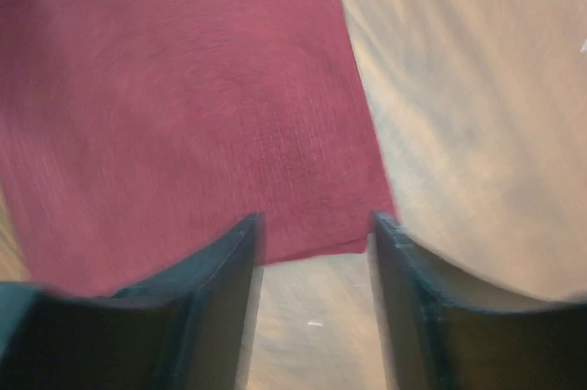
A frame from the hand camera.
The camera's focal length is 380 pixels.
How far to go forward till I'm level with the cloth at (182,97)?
12.2 cm

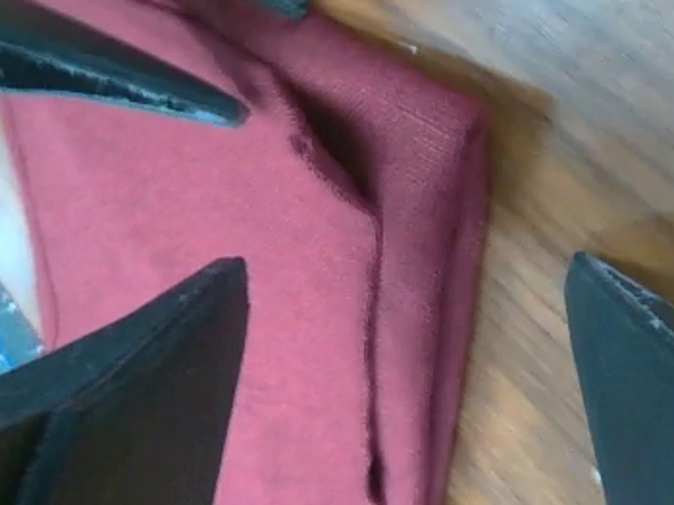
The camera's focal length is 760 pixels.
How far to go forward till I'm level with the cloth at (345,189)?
3.0 cm

